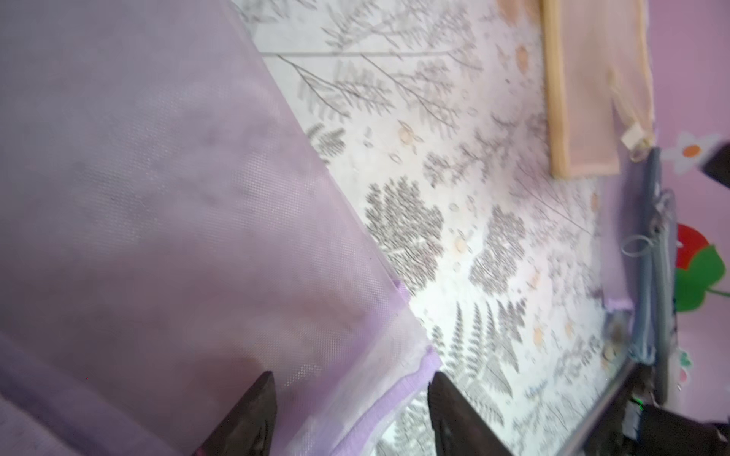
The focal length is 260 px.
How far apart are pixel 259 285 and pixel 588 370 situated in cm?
34.2

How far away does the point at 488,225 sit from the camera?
7.05 inches

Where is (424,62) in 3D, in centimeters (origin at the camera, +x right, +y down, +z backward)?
(4.0, -9.6, -14.9)

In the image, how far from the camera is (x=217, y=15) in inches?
3.70

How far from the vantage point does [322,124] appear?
116 millimetres

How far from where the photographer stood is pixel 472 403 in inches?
6.58

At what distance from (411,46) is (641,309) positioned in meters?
0.337

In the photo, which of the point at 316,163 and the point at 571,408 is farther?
the point at 571,408

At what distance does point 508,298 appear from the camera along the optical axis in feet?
0.623

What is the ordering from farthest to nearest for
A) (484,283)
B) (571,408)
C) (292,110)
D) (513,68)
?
(571,408) → (513,68) → (484,283) → (292,110)

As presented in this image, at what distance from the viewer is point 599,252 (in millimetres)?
275

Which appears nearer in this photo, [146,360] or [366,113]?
[146,360]

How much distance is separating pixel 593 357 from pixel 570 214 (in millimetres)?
150

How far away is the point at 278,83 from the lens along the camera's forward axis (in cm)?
10.6

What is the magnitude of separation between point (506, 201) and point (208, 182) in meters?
0.193

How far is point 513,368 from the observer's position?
0.193 metres

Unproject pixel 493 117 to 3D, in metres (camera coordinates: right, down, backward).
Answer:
(0.099, -0.080, -0.184)
